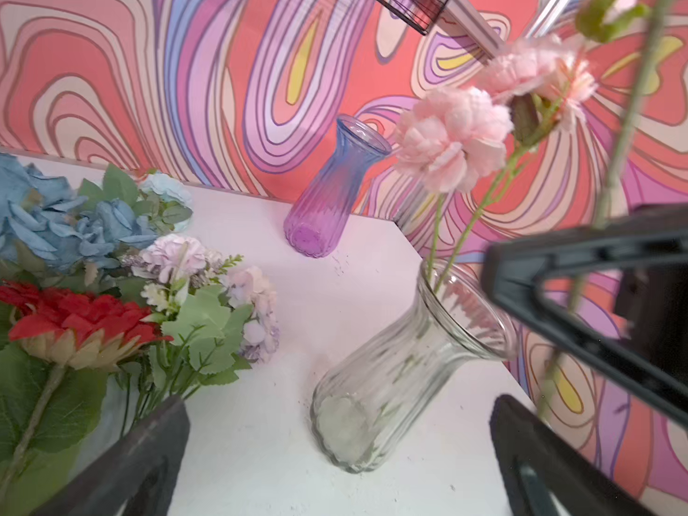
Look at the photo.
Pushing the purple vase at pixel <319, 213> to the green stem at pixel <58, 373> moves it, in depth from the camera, closer
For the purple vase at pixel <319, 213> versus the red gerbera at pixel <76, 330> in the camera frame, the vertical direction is up.
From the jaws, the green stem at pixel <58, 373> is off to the left as seen in the photo.
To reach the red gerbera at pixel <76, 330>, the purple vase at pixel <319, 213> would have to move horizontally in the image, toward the left.
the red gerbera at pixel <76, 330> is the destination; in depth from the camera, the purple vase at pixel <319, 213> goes closer
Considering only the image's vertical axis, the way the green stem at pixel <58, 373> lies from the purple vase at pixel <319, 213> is down.
